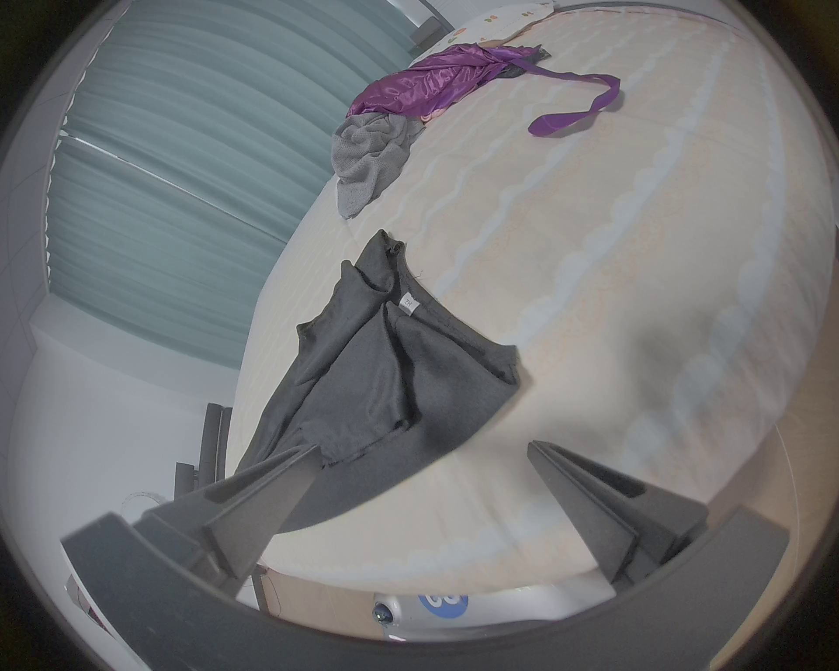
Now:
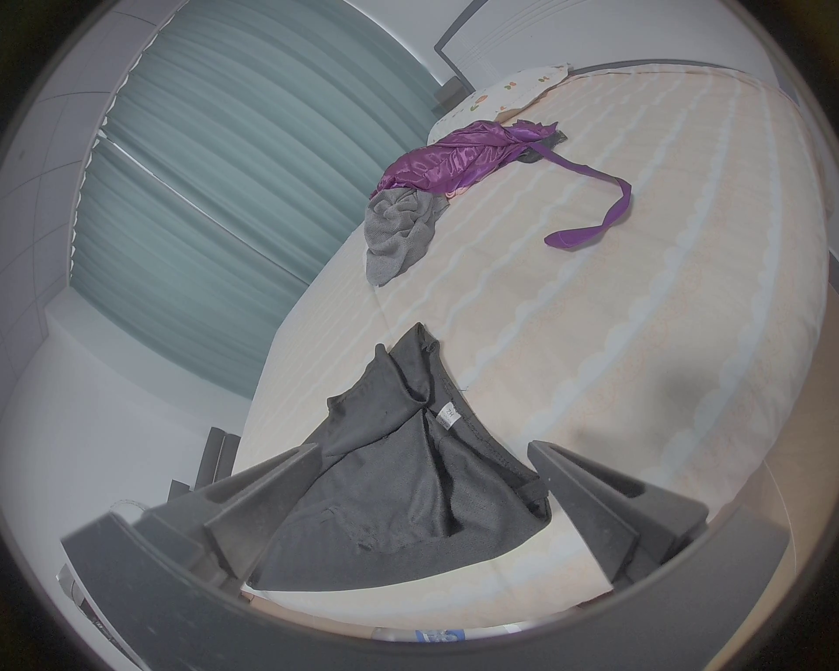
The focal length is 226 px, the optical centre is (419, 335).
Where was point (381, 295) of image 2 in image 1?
[354, 225]
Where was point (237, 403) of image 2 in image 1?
[229, 375]
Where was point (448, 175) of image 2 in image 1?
[423, 97]
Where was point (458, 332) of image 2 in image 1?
[434, 236]
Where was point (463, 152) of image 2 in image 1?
[438, 74]
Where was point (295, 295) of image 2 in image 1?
[276, 255]
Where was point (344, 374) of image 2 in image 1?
[316, 307]
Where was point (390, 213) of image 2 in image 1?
[358, 136]
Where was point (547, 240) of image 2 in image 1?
[531, 128]
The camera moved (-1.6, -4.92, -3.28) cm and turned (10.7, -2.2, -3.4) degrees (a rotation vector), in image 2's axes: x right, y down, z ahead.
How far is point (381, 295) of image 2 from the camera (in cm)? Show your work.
In image 1: (354, 225)
Lens distortion: too large to triangulate
Depth ≈ 42.5 cm
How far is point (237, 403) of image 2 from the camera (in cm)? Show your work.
In image 1: (229, 375)
Lens distortion: too large to triangulate
Depth ≈ 212.0 cm
